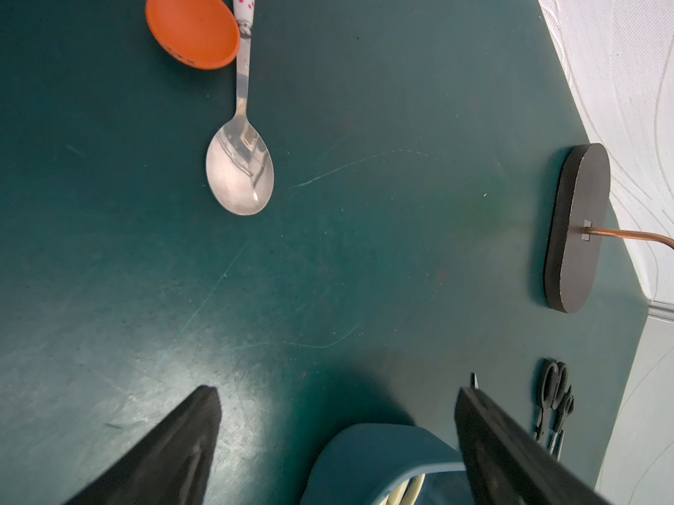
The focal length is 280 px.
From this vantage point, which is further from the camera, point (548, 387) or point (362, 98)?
point (548, 387)

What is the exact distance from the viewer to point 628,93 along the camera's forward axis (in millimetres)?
342

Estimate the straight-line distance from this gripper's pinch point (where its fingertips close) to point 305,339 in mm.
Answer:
108

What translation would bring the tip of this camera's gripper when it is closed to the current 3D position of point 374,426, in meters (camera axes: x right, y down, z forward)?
(0.028, 0.079, 0.128)

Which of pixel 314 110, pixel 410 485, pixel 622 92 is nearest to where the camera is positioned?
pixel 314 110

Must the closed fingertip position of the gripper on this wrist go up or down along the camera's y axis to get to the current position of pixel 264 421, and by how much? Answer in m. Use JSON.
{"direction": "down", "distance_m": 0.058}

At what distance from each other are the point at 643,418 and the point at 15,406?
957mm

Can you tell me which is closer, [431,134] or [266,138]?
[266,138]

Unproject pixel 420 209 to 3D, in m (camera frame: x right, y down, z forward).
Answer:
(0.073, -0.035, 0.244)

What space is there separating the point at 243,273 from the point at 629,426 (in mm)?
873

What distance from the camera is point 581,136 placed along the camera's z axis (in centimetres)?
38.4

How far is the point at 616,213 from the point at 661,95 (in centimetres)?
23.8

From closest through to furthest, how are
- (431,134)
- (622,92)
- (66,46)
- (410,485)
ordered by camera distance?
1. (66,46)
2. (431,134)
3. (410,485)
4. (622,92)

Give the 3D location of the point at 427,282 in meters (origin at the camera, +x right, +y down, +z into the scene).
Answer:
(0.083, 0.025, 0.259)

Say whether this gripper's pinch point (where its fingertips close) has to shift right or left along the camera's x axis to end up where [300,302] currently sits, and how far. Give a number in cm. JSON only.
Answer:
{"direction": "left", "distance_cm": 2.6}

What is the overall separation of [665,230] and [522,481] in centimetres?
68.2

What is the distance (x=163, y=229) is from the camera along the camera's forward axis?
150 mm

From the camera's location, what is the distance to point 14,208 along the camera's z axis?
0.122 metres

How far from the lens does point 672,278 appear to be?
574 mm

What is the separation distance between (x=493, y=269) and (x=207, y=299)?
0.287 metres

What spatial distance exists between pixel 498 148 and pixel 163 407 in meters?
0.347

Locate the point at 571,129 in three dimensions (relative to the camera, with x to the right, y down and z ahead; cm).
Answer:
(31.1, -15.3, 36.7)

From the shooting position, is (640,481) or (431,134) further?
(640,481)

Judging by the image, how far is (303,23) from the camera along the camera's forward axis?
0.570ft

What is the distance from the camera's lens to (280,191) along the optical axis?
17.9 cm

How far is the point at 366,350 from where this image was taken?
9.11 inches

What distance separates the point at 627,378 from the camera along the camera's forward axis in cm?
63.2
